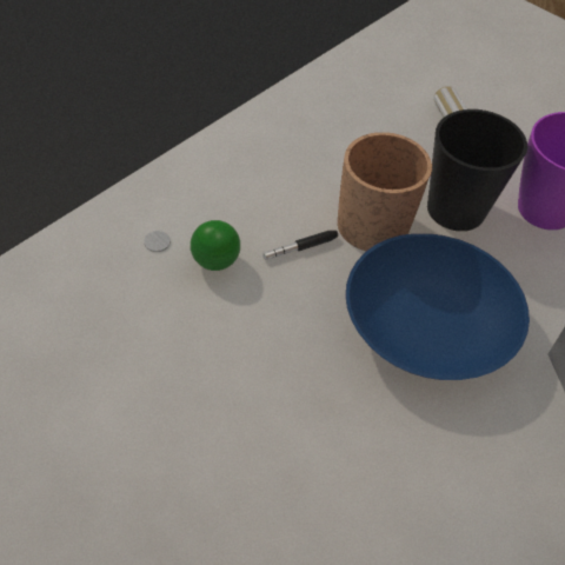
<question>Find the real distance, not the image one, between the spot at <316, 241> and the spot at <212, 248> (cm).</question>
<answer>About 9 cm</answer>
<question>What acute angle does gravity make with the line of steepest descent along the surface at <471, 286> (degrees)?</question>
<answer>About 55 deg</answer>
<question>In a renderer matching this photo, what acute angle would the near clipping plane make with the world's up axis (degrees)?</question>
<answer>About 52 deg</answer>
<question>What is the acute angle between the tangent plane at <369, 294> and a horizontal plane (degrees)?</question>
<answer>About 38 deg</answer>
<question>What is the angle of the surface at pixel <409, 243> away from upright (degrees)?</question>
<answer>About 33 deg</answer>
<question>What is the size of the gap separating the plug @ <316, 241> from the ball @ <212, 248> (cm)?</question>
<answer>About 2 cm</answer>
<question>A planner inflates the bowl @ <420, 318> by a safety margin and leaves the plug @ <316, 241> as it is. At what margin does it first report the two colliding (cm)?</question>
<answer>About 4 cm</answer>
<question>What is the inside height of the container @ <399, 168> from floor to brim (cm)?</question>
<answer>About 7 cm</answer>
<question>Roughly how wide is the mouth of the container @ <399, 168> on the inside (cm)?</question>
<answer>About 6 cm</answer>
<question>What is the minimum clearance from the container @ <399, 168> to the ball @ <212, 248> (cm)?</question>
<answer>About 9 cm</answer>
